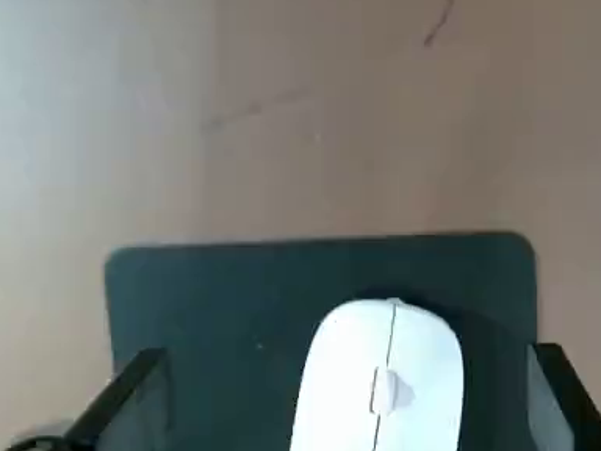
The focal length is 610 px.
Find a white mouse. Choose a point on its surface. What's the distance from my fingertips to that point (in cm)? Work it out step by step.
Where the fingertips would meet: pixel (355, 349), depth ≈ 15.6 cm
White mouse: pixel (381, 389), depth ≈ 20.6 cm
Ahead = object depth - fingertip depth = 20.6 - 15.6 = 5.0 cm
Right of the fingertips ≈ 0.6 cm
Down from the fingertips ≈ 3.1 cm
Straight-line distance = sqrt(ahead^2 + right^2 + down^2) = sqrt(5.0^2 + 0.6^2 + 3.1^2) = 5.9 cm
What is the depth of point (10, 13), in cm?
22.3
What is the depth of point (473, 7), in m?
0.213
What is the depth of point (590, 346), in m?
0.223
